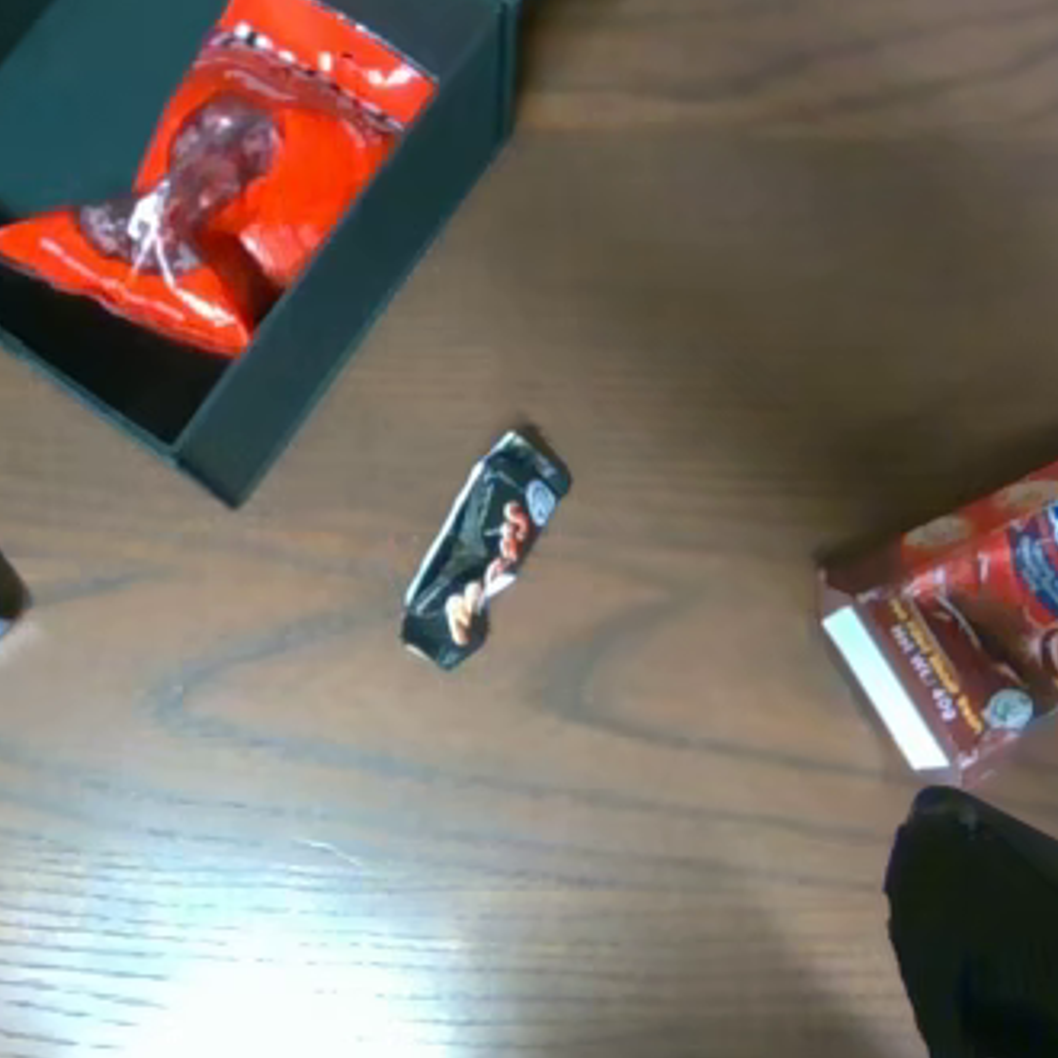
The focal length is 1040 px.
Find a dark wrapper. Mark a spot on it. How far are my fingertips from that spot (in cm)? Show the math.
Where the fingertips would meet: at (375, 871), depth ≈ 9.5 cm
Dark wrapper: at (520, 482), depth ≈ 35.5 cm
Forward = object depth - fingertip depth = 35.5 - 9.5 = 26.0 cm
Right of the fingertips ≈ 4.9 cm
Down from the fingertips ≈ -3.7 cm
Straight-line distance = √(forward² + right² + down²) = √(26.0² + 4.9² + (-3.7)²) = 26.7 cm
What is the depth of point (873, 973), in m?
0.33
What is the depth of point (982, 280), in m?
0.38
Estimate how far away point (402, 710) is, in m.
0.36
